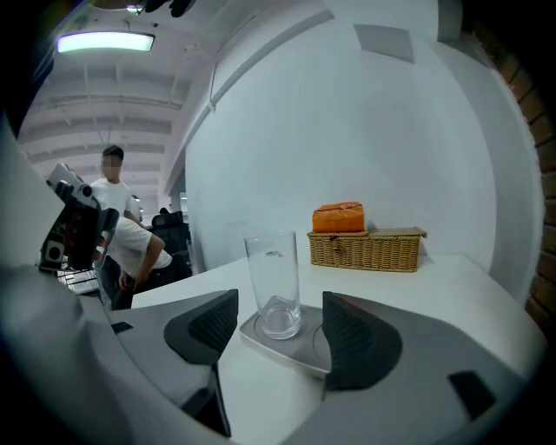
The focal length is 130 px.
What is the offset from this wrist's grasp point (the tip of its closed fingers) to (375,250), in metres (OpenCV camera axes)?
(0.240, 0.011, 0.164)

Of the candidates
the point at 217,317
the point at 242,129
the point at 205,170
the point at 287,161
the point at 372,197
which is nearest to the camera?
the point at 217,317

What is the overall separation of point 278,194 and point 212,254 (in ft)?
3.197

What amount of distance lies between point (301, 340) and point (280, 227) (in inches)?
19.36

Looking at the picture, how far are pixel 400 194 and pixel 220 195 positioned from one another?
101.4 cm

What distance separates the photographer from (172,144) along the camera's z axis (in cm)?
183.8

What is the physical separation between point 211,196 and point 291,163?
0.795 m

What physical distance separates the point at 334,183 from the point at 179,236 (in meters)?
1.480

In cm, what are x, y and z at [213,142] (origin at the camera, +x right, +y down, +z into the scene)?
(-54.4, -67.5, 91.9)

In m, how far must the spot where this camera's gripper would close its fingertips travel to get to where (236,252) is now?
0.834

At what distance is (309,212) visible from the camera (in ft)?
1.632

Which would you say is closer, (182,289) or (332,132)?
(182,289)

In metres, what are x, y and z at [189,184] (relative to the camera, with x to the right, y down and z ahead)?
(-1.097, -0.489, 1.398)

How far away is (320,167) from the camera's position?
44.4cm

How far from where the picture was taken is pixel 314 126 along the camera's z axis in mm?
425

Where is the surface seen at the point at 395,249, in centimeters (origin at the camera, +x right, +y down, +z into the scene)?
(26.9, 5.7, 24.0)

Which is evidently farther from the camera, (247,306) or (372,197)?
(372,197)

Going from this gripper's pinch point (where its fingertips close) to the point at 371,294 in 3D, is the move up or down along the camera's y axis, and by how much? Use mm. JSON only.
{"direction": "down", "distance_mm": 77}

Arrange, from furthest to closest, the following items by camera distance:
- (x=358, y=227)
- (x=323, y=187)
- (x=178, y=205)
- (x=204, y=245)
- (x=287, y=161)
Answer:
(x=178, y=205) > (x=204, y=245) > (x=287, y=161) > (x=323, y=187) > (x=358, y=227)

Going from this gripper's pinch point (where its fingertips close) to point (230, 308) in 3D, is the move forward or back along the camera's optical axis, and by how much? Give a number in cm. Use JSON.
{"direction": "back", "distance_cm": 2.8}

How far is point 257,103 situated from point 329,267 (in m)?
0.865

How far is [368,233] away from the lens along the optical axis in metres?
0.303

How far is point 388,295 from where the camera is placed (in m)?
0.179

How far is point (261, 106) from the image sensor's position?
55.9 centimetres

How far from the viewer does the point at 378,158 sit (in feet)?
1.045

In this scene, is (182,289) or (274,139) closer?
(182,289)

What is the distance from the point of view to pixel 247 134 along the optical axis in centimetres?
65.4
